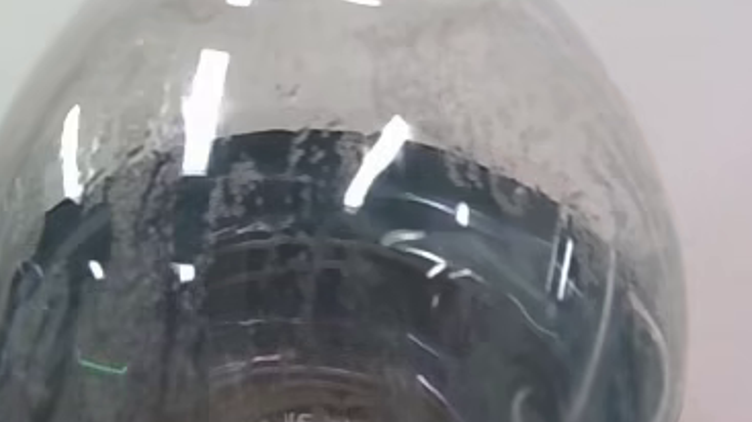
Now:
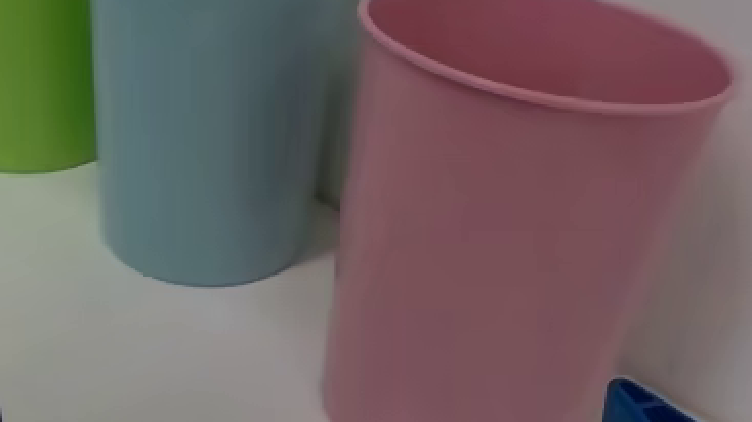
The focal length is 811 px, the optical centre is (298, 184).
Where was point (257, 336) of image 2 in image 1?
out of view
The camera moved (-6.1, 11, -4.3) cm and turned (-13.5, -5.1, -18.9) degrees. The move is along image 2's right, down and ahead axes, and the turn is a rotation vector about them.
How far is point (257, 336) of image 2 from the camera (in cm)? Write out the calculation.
In image 1: out of view, so can't triangulate
Depth ≈ 50.0 cm
